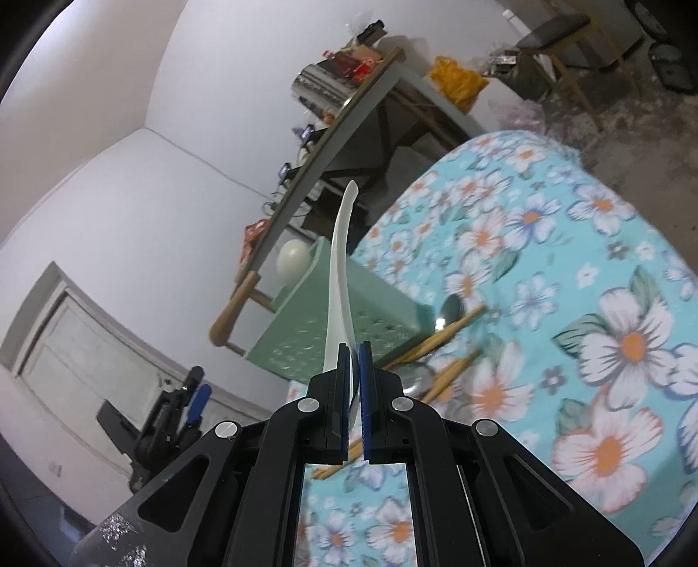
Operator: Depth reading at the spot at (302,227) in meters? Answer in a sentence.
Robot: From the look of it, the spot at (302,227) is 1.74 metres from the camera.
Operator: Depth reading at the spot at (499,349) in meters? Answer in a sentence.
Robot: From the look of it, the spot at (499,349) is 0.18 metres from the camera.
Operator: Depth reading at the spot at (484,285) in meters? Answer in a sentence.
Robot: From the look of it, the spot at (484,285) is 0.22 metres from the camera.
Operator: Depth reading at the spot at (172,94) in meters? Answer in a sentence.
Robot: From the look of it, the spot at (172,94) is 1.56 metres from the camera.
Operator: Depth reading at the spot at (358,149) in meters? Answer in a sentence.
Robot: From the look of it, the spot at (358,149) is 1.54 metres from the camera.
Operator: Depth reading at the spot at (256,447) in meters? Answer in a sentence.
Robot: From the look of it, the spot at (256,447) is 0.06 metres from the camera.
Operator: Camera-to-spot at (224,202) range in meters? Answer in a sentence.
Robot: The camera is separated from the spot at (224,202) by 2.06 metres.
